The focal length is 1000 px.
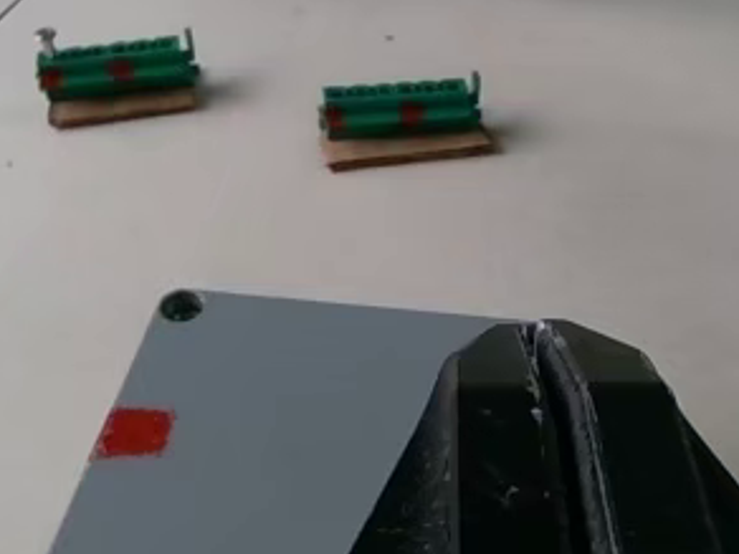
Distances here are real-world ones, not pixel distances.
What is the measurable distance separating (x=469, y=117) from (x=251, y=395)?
0.156 m

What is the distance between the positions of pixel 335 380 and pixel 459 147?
0.144 m

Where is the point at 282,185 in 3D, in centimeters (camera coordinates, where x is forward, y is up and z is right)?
(29.6, 2.7, -2.5)

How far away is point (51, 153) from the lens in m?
0.312

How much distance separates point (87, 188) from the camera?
0.300m

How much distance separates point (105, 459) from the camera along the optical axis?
0.161 meters

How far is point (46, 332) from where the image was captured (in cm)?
25.8

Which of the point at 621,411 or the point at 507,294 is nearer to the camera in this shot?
the point at 621,411

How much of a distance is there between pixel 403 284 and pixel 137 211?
0.082 metres

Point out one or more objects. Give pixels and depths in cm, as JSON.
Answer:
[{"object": "lid", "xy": [261, 459], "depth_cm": 16.1}]

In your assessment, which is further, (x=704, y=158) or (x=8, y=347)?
(x=704, y=158)

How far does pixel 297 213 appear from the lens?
11.32 inches

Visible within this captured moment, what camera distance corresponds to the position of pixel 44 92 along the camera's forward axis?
319mm

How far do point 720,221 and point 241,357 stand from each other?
0.162m

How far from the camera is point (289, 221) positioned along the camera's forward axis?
28.5 cm

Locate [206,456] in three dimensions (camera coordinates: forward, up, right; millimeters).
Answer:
(161, -29, -26)

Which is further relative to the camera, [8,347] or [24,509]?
[8,347]

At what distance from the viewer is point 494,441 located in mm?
70
